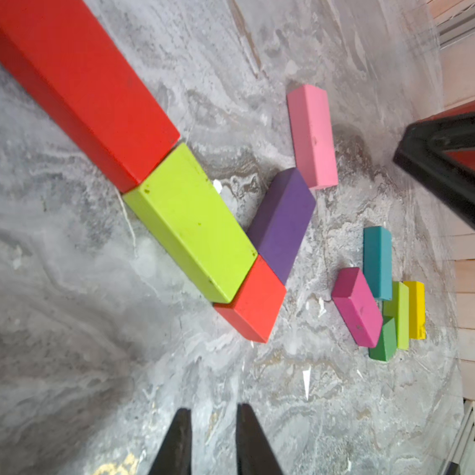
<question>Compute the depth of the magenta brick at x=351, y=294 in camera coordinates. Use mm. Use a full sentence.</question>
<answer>The range from the camera to the magenta brick at x=351, y=294 is 201 millimetres.</answer>
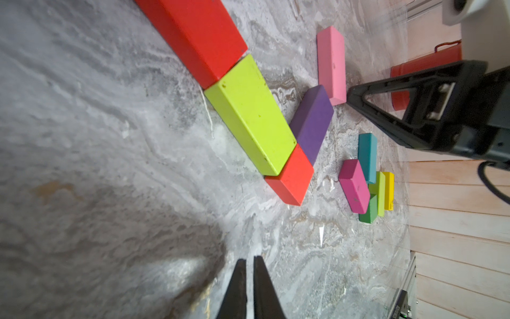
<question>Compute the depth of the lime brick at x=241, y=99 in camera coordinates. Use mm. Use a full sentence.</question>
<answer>The range from the camera to the lime brick at x=241, y=99 is 90 millimetres.</answer>
